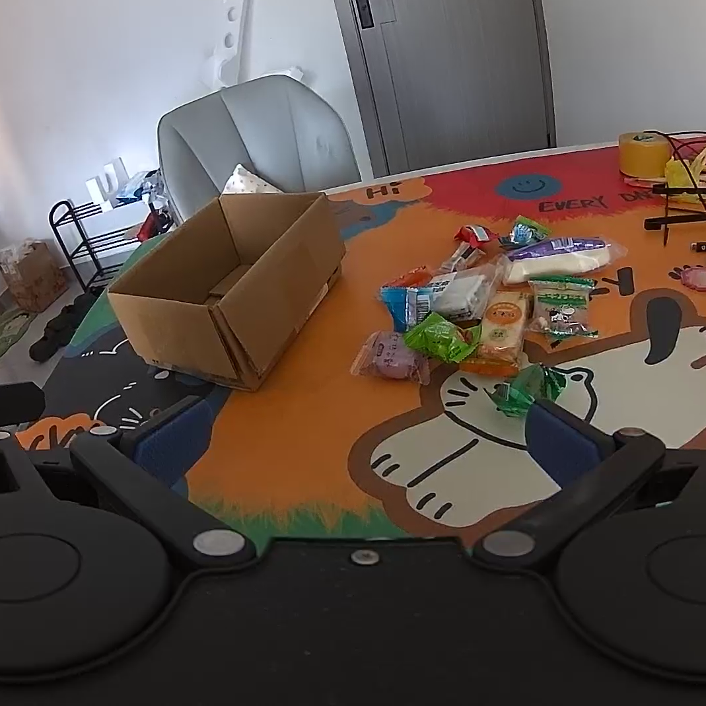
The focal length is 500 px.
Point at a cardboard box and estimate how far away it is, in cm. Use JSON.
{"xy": [220, 325], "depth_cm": 38.8}
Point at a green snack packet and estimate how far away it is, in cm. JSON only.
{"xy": [434, 337], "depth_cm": 38.6}
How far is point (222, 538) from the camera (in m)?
0.057
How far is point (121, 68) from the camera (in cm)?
195.2
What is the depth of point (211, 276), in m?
0.581
